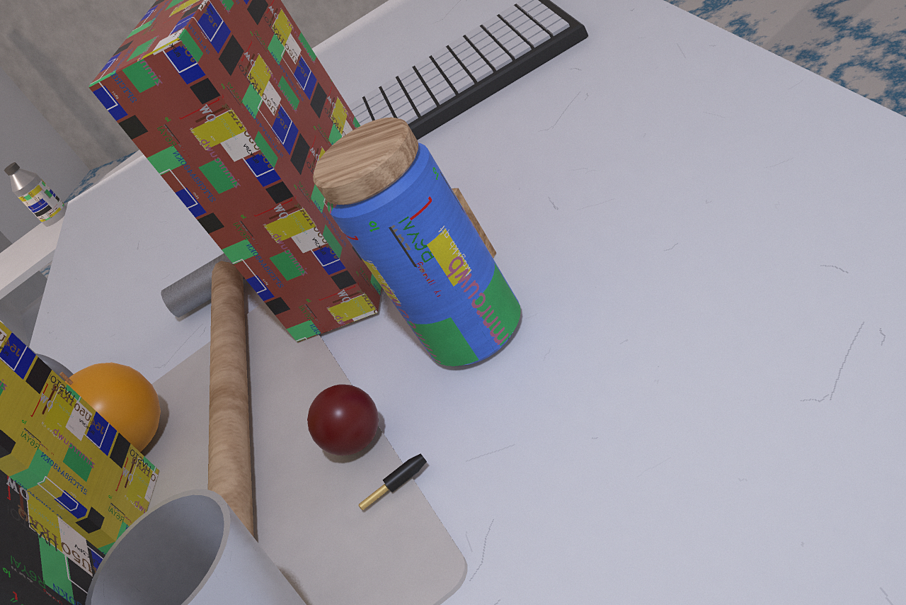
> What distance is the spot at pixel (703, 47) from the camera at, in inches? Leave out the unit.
26.2
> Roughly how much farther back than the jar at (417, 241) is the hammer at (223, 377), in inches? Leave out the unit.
4.9
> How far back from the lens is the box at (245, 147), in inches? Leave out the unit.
20.9
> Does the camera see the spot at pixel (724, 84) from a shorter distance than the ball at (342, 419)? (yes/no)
no
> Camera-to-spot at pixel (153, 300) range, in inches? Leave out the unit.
31.7
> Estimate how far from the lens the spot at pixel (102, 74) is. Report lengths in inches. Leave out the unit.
20.3
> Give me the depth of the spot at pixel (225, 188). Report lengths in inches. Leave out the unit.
21.6
